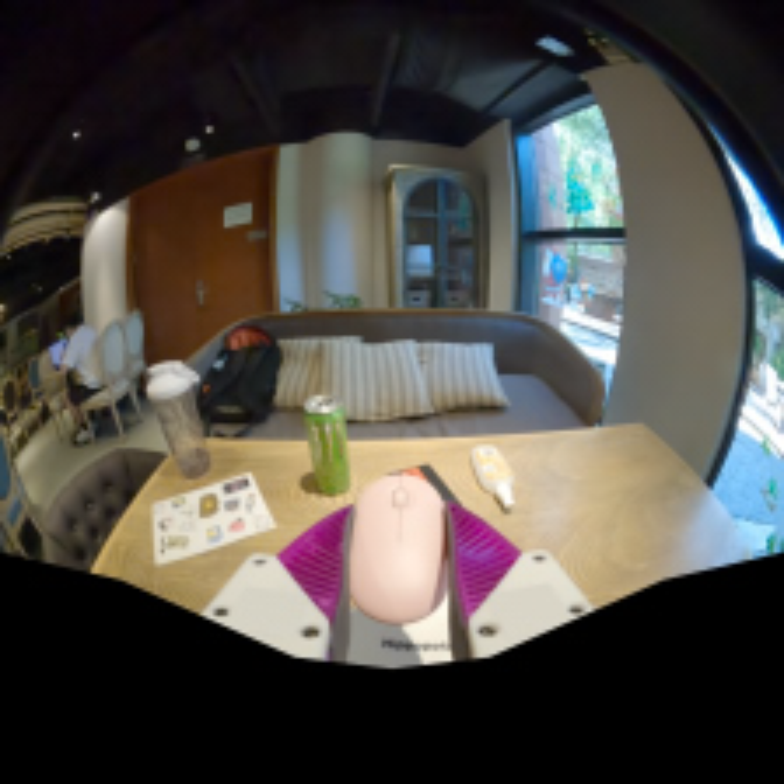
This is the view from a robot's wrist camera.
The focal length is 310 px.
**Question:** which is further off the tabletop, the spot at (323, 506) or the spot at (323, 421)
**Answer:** the spot at (323, 421)

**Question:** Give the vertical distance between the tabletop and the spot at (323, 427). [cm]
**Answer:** approximately 12.4 centimetres

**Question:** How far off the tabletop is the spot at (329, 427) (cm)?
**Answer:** approximately 12.3 centimetres

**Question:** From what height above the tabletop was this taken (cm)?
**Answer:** approximately 33.6 centimetres

